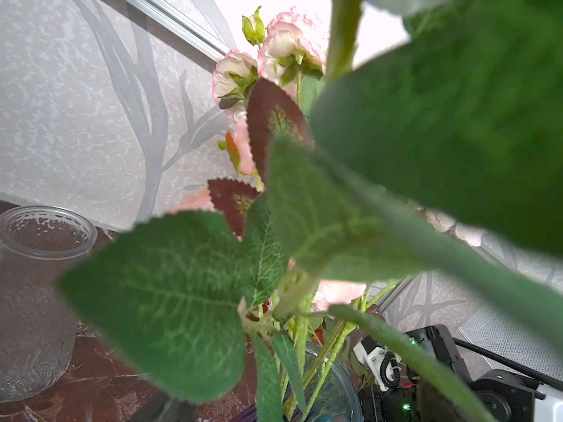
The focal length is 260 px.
If the vase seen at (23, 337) and the frilly pink bloom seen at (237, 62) traded places, would the frilly pink bloom then be on the right or left of the vase in the photo?
left

Does the vase appear somewhere other than right of the photo's centre?
yes

Should the gripper head right in the camera's view if it wants to get sideways closer to the frilly pink bloom?
no

To drag a selection box from the center of the frilly pink bloom to the center of the vase in top-origin pixel coordinates, would the y displacement be positive or negative?
positive

